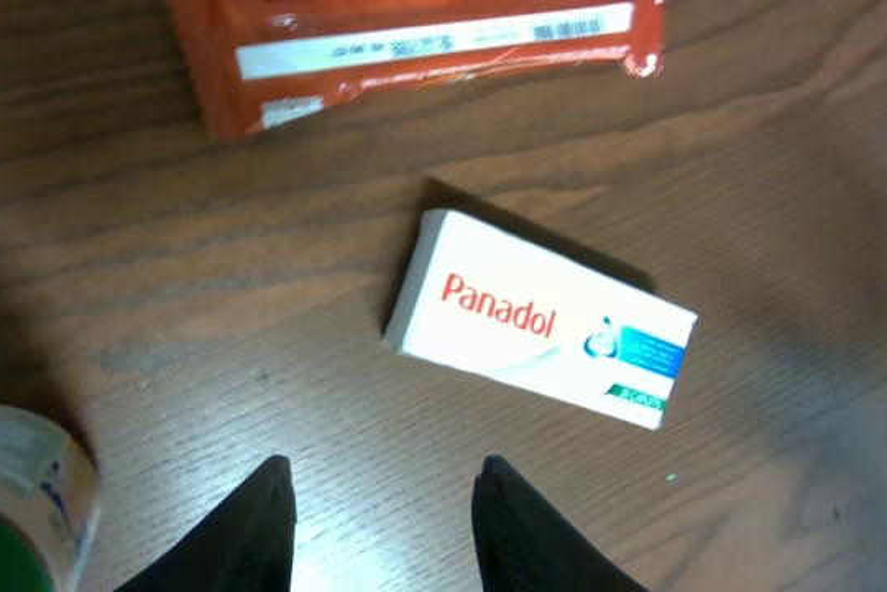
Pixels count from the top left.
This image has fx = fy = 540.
Estimate the distance from the camera to the white box @ column 516, row 318. Roughly is fine.
19 cm.
Am I right that the white box @ column 516, row 318 is wider than 3 cm?
Yes.
How far into the scene is the red packet @ column 286, row 56, counting from the camera? Roughly is fine.
16 cm.
